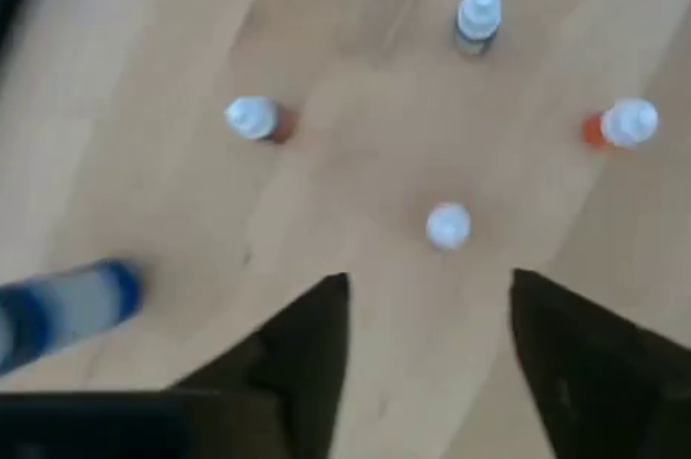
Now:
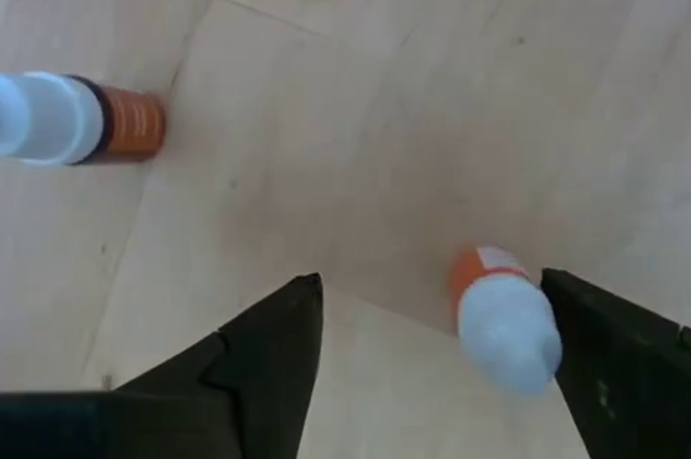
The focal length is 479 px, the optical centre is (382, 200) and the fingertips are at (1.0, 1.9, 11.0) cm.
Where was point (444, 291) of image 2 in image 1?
[422, 220]
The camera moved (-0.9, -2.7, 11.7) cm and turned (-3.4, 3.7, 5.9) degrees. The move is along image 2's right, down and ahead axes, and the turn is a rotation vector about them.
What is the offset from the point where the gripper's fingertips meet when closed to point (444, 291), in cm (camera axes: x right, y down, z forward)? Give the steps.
Same point in image 1: (422, 220)
Lens distortion: small
Corrected for the turn = (422, 220) rotated by (3.4, -3.7, -5.9) degrees = (391, 189)
Shift in y = 189 - 291 = -102 px
Pixels from centre = 189 - 200 = -11 px
Depth = (focal length * move down - pixels from centre * move ahead) / shift = (479 * (-2.7) - (-11) * 11.7) / (-102) = (-1293.3 - (-128.7)) / (-102) = -1164.6 / (-102) = 11.4 cm
Right of the camera = (x - centre x) * depth / focal length = (444 - 382) * 11.4 / 479 = 1.5 cm
Down from the camera = (y - centre y) * depth / focal length = (291 - 200) * 11.4 / 479 = 2.2 cm
Offset = (right, down, depth) - fingertips = (1.5, 2.2, 11.4) - (1.0, 1.9, 11.0) = (0.5, 0.3, 0.4) cm
Between the fingers? yes
